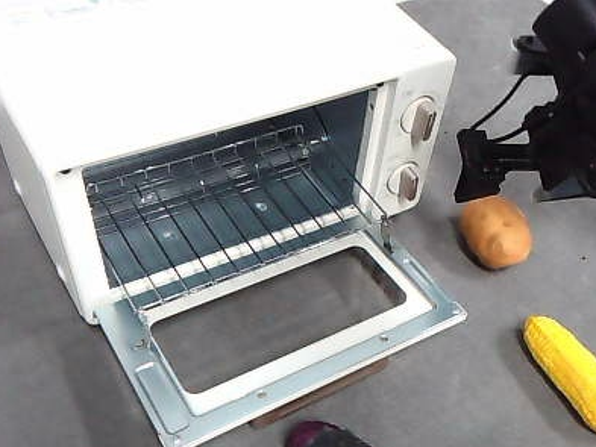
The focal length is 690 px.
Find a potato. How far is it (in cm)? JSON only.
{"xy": [493, 223], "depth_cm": 69.2}
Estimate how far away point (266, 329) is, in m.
0.646
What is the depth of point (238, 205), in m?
0.699
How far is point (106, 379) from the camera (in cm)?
59.6
